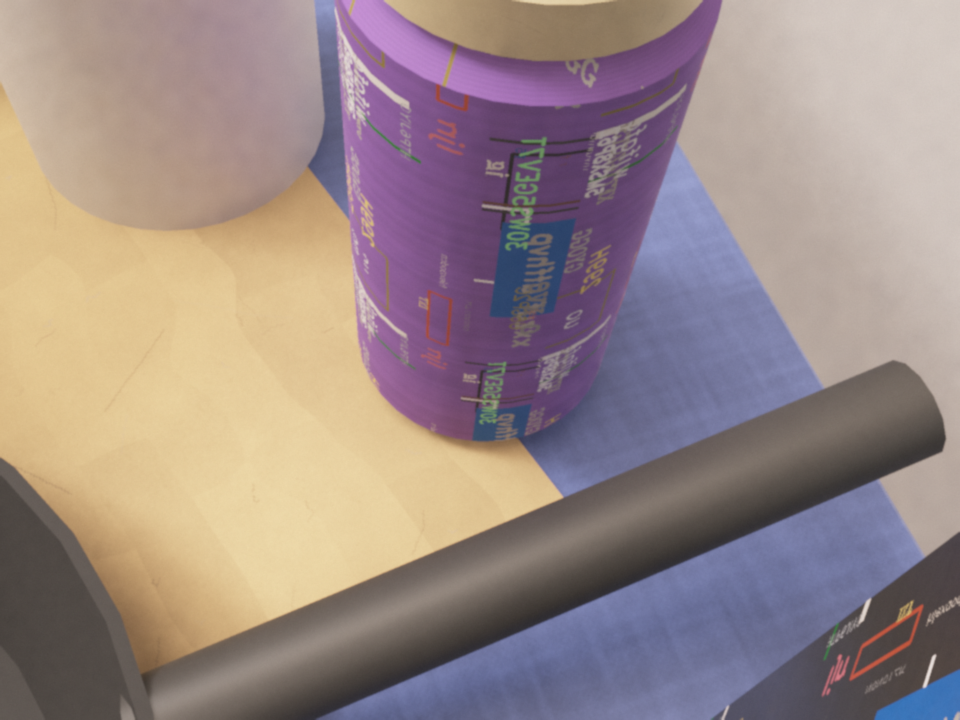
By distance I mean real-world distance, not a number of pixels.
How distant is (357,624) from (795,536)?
13.0 centimetres

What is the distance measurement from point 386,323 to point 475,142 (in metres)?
0.077

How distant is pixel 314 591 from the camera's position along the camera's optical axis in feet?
0.837

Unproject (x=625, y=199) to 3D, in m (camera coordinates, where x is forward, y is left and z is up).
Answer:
(0.196, -0.028, 0.031)

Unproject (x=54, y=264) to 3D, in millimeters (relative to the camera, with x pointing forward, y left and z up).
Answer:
(298, 124, 28)

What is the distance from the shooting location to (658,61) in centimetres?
16.9

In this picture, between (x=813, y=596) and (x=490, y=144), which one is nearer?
(x=490, y=144)

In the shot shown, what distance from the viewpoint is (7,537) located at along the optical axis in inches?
8.80

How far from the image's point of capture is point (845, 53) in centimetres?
73.2

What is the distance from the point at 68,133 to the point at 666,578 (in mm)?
197

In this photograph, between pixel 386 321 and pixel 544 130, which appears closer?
pixel 544 130

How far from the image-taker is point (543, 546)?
202 mm

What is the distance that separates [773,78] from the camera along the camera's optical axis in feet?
2.705

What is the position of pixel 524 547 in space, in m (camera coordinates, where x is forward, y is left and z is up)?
(0.203, -0.009, -0.037)

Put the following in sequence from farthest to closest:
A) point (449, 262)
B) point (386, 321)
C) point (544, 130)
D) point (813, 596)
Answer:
1. point (813, 596)
2. point (386, 321)
3. point (449, 262)
4. point (544, 130)

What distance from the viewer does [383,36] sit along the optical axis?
16.8 cm

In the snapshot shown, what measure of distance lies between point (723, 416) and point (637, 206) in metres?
0.104

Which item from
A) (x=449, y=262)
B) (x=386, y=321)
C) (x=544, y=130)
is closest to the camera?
(x=544, y=130)

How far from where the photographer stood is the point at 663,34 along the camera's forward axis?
165 millimetres

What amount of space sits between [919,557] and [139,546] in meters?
0.203

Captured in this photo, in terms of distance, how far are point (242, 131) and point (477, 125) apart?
133 millimetres

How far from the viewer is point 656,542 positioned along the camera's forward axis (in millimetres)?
203
